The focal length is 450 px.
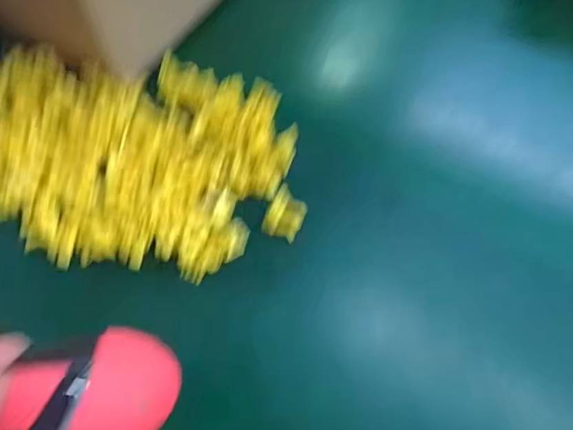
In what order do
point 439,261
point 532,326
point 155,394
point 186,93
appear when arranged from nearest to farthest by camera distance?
1. point 155,394
2. point 186,93
3. point 532,326
4. point 439,261

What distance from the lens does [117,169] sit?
406 millimetres

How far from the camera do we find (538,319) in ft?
2.21

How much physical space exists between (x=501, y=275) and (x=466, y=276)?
91 millimetres

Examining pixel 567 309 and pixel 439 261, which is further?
pixel 439 261

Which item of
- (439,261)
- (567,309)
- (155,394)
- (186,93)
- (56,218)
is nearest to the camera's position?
(155,394)

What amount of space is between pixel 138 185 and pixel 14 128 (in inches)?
5.18

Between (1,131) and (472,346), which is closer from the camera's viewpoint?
(1,131)

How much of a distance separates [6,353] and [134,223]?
199 mm

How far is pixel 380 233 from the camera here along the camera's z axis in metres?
1.02

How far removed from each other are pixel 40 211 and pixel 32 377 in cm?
23.0

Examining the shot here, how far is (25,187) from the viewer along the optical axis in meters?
0.40

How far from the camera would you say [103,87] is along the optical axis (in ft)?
1.46

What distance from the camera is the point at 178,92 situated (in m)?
0.45

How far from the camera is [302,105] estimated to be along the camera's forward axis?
1.06m

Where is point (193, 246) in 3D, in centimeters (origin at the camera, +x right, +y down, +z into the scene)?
(-8.0, 2.7, 38.5)

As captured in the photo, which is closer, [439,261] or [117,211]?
[117,211]

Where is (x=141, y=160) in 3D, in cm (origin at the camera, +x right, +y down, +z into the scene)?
(-13.2, -5.0, 41.1)

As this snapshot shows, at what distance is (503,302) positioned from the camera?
29.57 inches

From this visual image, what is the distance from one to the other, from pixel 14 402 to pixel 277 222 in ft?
0.79

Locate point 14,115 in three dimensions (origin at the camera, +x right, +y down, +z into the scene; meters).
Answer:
(-0.255, -0.093, 0.422)

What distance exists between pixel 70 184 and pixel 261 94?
193 mm

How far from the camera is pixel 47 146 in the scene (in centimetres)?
41.4
